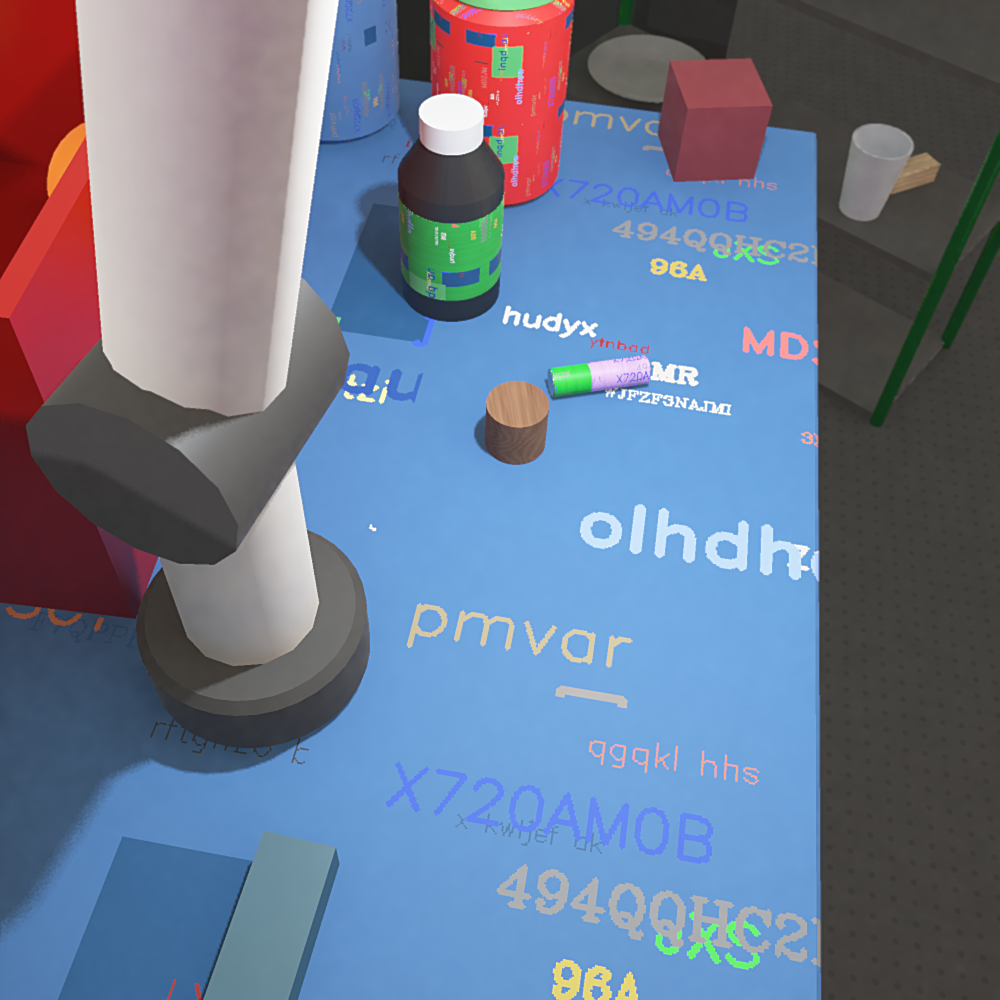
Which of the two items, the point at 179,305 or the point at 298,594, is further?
the point at 298,594

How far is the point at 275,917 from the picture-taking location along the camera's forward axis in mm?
377

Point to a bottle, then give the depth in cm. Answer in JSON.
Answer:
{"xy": [451, 213], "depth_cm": 53.0}

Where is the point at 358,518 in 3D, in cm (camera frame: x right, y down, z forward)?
(-6.4, 0.8, 50.3)

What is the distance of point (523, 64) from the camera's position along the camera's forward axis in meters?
0.571

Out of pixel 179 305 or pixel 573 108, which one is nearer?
pixel 179 305

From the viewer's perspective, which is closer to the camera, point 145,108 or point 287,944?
point 145,108

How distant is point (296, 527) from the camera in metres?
0.380

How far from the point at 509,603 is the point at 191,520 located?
0.617ft

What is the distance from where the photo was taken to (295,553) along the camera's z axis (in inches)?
15.17

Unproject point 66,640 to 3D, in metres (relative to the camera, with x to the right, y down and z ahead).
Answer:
(-0.180, 0.058, 0.459)

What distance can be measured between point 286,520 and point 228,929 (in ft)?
0.458

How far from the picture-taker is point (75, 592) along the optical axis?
0.455 m

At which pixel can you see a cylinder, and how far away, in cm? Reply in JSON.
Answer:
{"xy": [516, 422], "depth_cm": 50.7}

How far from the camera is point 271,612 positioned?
0.395 meters

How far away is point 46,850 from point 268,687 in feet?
0.326

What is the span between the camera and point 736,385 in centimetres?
56.4

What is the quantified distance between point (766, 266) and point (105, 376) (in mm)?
423

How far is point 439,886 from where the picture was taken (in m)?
0.402
